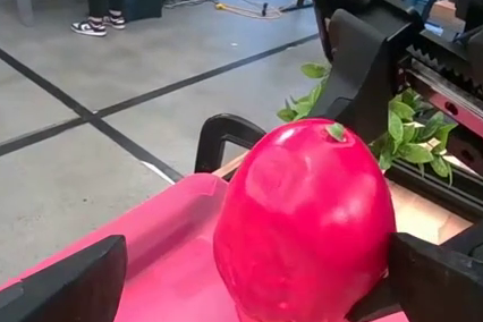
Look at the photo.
Which way should the potted plant slide to get farther from the centre of the photo, right or left?
Answer: right
Towing the potted plant and the glossy red pepper at pixel (305, 227) away from the lens together, is the potted plant the trailing one?
Answer: no
If someone pokes the left side of the potted plant from the camera's perspective, does it slide closer or farther with respect to the glossy red pepper at pixel (305, 227)?
Answer: farther
Ranked by vertical place in the image, with rank 1 nearest the top edge, which of the glossy red pepper at pixel (305, 227) or the potted plant has the higher-numbered rank?
Answer: the glossy red pepper
At a constant speed, which of the glossy red pepper at pixel (305, 227) or the potted plant would the camera reach later if heading straight for it?
Answer: the potted plant
